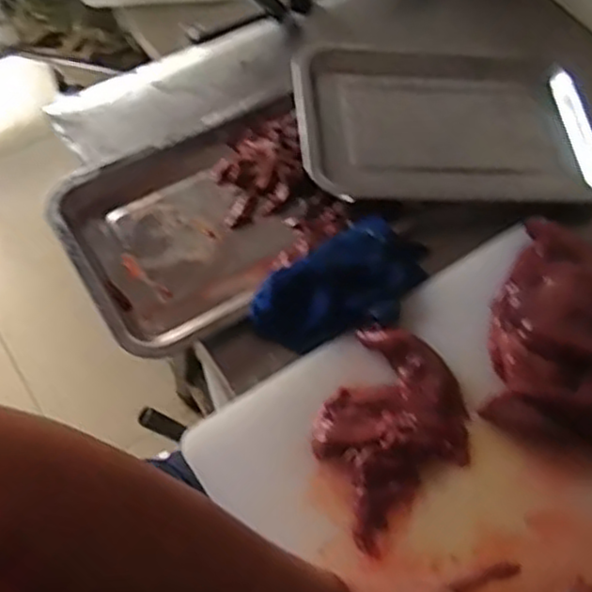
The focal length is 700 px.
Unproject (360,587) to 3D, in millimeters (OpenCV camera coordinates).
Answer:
(42, 191, 452)

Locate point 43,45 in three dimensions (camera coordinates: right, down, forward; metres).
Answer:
(-0.399, -0.396, 1.126)

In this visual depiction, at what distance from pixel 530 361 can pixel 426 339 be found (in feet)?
0.283

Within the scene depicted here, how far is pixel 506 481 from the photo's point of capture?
53.3 centimetres

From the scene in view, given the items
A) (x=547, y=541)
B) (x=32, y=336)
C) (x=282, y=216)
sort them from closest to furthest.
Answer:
(x=547, y=541) < (x=282, y=216) < (x=32, y=336)

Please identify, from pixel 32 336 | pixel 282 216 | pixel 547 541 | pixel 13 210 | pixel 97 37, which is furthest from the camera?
pixel 13 210

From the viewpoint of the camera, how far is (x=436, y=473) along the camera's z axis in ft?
1.752

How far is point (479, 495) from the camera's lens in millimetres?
527

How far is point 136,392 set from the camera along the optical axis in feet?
3.712

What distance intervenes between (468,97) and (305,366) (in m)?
0.374

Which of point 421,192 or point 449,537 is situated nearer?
point 449,537

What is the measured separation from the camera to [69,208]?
0.646 meters

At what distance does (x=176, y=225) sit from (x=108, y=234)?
62 millimetres

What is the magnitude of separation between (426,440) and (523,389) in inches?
3.53

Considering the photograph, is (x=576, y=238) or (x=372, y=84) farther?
(x=372, y=84)

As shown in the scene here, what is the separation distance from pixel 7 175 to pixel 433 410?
1308 millimetres

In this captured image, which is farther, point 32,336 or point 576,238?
point 32,336

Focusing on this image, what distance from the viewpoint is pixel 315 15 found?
84.0 centimetres

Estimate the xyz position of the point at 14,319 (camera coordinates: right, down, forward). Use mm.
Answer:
(-540, 45, 1358)

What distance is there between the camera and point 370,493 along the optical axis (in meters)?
0.521

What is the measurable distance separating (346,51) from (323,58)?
0.029 m

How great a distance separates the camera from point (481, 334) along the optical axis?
58.7 cm

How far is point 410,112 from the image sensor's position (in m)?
0.747
